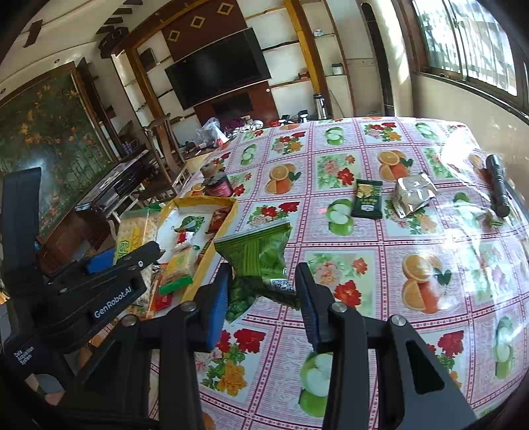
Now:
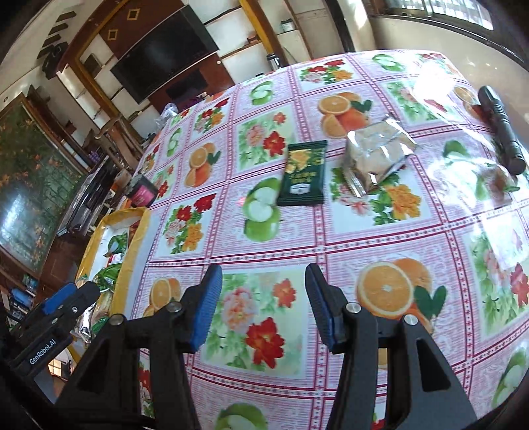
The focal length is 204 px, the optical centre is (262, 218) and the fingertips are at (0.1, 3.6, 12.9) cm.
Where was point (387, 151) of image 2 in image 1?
[421, 193]
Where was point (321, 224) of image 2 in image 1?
[380, 230]
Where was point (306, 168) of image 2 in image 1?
[370, 196]
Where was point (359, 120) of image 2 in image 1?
[404, 171]
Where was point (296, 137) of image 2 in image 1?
[361, 175]
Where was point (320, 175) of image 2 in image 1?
[379, 202]
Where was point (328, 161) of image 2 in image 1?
[383, 195]
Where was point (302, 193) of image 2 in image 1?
[368, 211]
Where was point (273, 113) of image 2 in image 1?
[345, 154]
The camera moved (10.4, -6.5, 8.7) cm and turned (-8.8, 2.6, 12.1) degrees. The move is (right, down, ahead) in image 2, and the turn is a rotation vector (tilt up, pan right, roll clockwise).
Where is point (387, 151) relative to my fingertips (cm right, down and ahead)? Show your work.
In image 1: (421, 193)
Lens distortion: too large to triangulate
Estimated depth ≈ 16.6 cm
Right of the camera ≈ 12.4 cm
Down from the camera ≈ -6.6 cm
From the fingertips = (right, down, depth) − fingertips = (12.4, -6.6, 16.6) − (0.1, 3.6, 12.9) = (12.3, -10.2, 3.7) cm
If I closed now, would that point be between the fingertips? no
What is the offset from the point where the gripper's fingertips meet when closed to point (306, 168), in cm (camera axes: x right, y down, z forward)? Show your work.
In image 1: (370, 196)
Lens distortion: too large to triangulate
Estimated depth ≈ 21.7 cm
Right of the camera ≈ 4.8 cm
Down from the camera ≈ -5.5 cm
From the fingertips = (right, down, depth) − fingertips = (4.8, -5.5, 21.7) − (0.1, 3.6, 12.9) = (4.7, -9.1, 8.8) cm
If I closed now, would that point be between the fingertips? no
